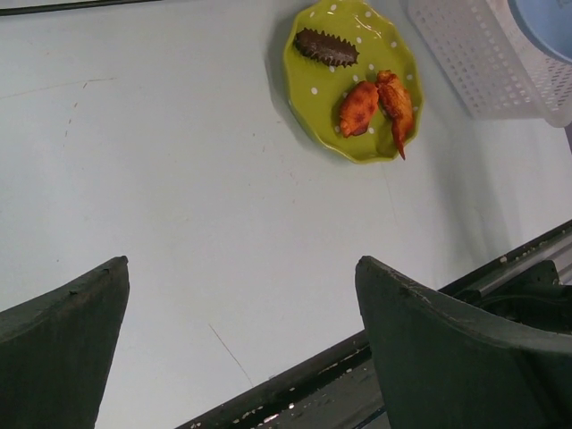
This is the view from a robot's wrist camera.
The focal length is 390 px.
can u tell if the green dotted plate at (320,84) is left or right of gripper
right
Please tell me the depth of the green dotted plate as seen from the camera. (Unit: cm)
roughly 42.5cm
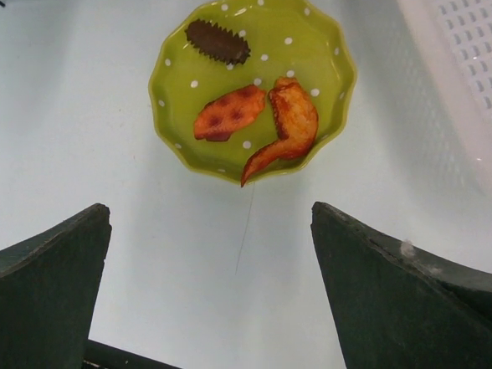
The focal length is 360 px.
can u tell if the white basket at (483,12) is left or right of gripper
right
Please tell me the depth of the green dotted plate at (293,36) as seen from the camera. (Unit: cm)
roughly 34.9cm
